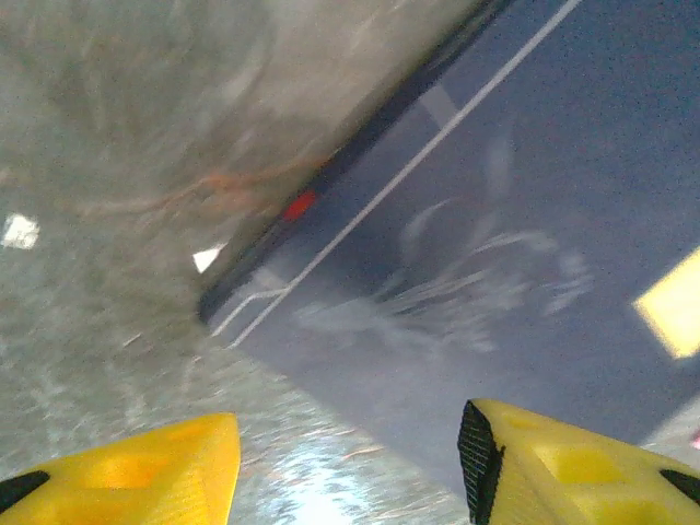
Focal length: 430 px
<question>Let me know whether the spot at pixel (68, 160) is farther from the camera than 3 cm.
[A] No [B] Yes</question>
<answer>[B]</answer>
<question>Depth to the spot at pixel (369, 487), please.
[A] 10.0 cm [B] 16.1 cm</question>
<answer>[B]</answer>
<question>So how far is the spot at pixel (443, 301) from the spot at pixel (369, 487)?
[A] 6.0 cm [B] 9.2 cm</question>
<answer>[B]</answer>
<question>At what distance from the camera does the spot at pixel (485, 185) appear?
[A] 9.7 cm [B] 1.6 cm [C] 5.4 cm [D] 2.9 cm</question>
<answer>[A]</answer>
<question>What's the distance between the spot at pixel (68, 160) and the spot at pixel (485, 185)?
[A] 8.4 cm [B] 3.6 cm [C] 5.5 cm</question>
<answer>[A]</answer>
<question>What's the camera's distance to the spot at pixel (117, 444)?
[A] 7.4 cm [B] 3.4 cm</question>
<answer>[A]</answer>
